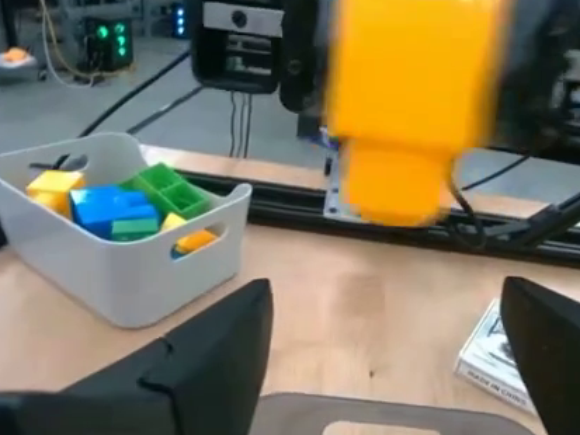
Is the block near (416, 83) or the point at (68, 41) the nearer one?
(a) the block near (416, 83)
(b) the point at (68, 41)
a

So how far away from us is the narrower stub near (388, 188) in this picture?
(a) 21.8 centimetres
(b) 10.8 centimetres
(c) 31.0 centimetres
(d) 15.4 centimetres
b

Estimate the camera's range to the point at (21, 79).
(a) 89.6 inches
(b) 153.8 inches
b

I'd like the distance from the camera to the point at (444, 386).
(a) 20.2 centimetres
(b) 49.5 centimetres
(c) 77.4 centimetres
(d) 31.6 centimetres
d

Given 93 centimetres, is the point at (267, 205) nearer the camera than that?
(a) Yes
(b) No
a

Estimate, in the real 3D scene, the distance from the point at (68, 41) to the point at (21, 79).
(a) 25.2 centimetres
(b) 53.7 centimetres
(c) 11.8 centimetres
b

